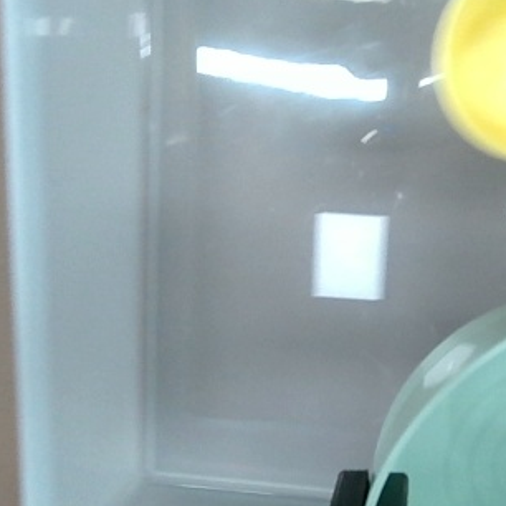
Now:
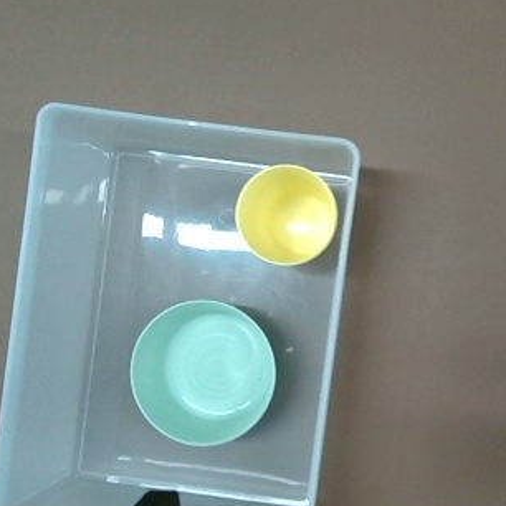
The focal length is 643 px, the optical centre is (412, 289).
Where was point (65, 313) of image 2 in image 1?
[101, 239]
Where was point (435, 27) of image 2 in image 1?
out of view
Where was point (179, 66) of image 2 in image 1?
out of view
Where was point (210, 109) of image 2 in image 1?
out of view
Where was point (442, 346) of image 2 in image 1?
out of view
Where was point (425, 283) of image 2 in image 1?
out of view
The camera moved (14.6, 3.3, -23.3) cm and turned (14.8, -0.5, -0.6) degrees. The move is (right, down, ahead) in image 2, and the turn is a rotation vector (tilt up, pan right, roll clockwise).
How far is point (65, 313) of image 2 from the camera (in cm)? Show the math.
In image 1: (101, 239)
Lens distortion: small
Without the rotation = (101, 239) rotated by (-14.8, 0.5, 0.6) degrees = (104, 403)
Shift in y = 403 - 313 = 90 px
Pixels from centre = 403 - 289 = 114 px
Depth = (focal length · move down - pixels from centre · move ahead) / shift = (643 · 3.3 - 114 · (-23.3)) / 90 = (2121.9 - (-2656.2)) / 90 = 4778.1 / 90 = 53.1 cm
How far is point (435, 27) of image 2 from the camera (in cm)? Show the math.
In image 1: out of view, so can't triangulate
Depth by eye ≈ 57.0 cm
